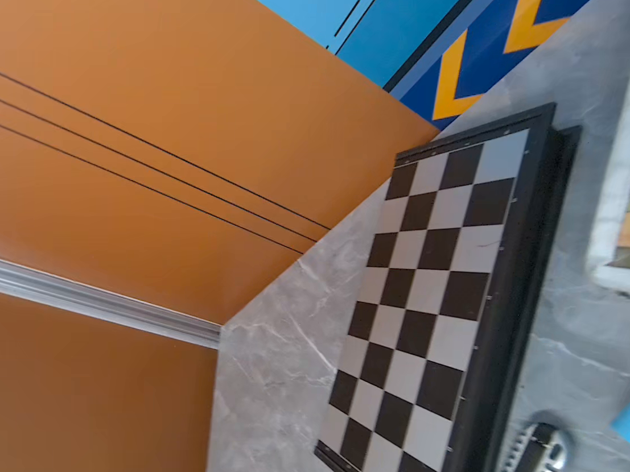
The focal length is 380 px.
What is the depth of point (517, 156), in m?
0.303
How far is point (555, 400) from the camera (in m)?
0.260
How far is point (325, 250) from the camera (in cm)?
56.3
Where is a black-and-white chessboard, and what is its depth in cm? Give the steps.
Location: (451, 274)
Endpoints: (361, 289), (518, 332)
Apparent size = √((518 − 361)² + (332 − 289)²) = 163 px
True size ≈ 14.8 cm
Distance = focal length × true size / apparent size = 380 × 14.8 / 163 = 34.5 cm
